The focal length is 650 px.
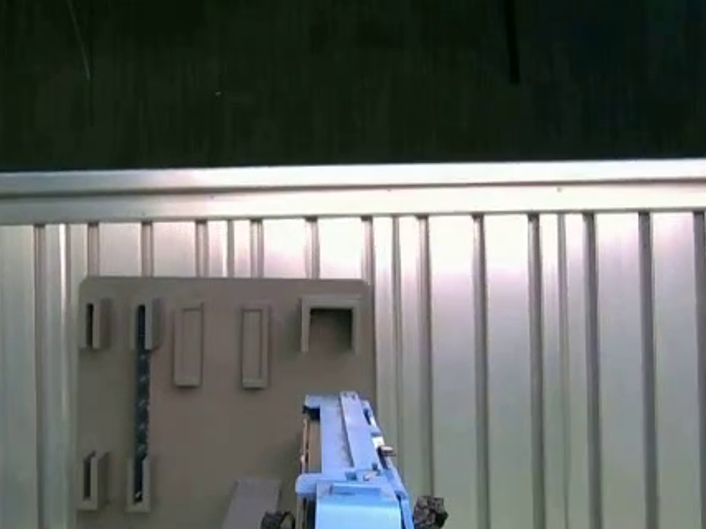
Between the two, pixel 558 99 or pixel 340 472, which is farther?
pixel 558 99

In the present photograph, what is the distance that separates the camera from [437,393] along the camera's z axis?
0.47m

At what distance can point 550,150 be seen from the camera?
1.31 meters

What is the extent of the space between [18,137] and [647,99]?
1254 mm

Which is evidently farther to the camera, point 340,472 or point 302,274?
point 302,274

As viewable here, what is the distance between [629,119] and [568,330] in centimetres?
99.7

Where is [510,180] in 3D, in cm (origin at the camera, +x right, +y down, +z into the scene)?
(11.2, -6.0, 47.3)

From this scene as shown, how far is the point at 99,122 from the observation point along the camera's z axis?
1.26 metres

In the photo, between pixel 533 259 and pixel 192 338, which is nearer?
pixel 192 338

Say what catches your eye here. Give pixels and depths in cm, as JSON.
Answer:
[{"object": "grey holder", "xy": [218, 409], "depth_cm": 45.3}, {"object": "disk", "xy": [350, 475], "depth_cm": 16.2}]

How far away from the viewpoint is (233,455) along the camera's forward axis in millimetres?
455

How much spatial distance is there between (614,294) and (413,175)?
167 millimetres

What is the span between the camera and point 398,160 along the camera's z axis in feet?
4.24

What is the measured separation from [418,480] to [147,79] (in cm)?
105.4

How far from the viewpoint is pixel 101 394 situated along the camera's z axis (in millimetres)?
449

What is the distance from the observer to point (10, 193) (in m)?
0.46

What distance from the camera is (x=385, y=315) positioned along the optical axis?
46.9 centimetres

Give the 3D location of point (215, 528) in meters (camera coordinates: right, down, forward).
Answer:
(-0.098, 0.187, 0.455)
